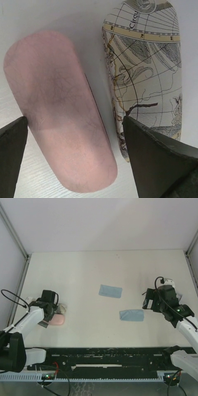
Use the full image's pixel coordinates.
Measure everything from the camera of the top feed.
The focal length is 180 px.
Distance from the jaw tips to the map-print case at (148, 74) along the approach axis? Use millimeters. 25mm in the pointing direction.
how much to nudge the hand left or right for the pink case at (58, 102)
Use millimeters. 14mm to the left.
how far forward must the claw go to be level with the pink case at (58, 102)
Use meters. The pink case at (58, 102): 0.009m.
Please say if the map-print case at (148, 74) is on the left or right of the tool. Right, judging by the image.
